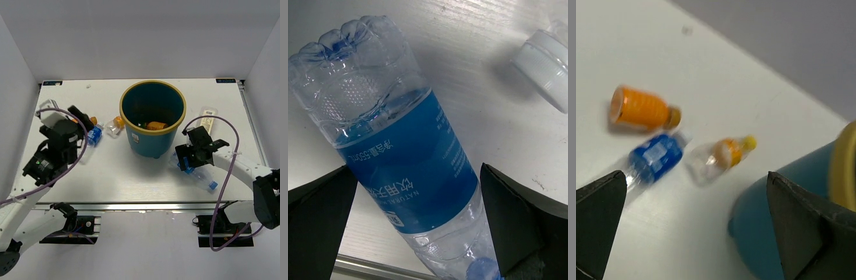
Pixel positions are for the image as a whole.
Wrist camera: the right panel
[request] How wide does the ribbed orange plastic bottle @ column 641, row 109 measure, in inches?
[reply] 2.4 inches.
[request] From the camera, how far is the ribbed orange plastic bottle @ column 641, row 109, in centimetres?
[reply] 40.8 centimetres.
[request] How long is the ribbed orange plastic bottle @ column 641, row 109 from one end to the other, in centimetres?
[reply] 12.1 centimetres.
